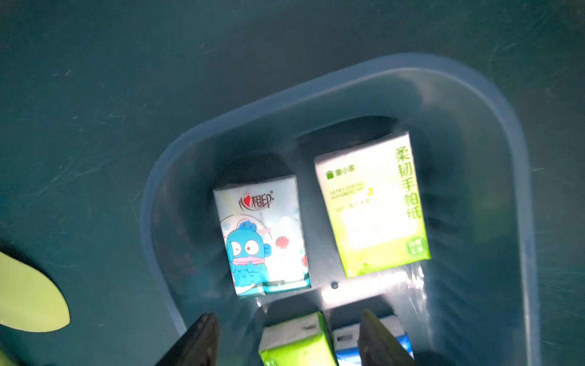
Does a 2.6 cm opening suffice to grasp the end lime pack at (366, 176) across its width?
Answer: no
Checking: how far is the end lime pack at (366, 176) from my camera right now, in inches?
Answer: 4.8 in
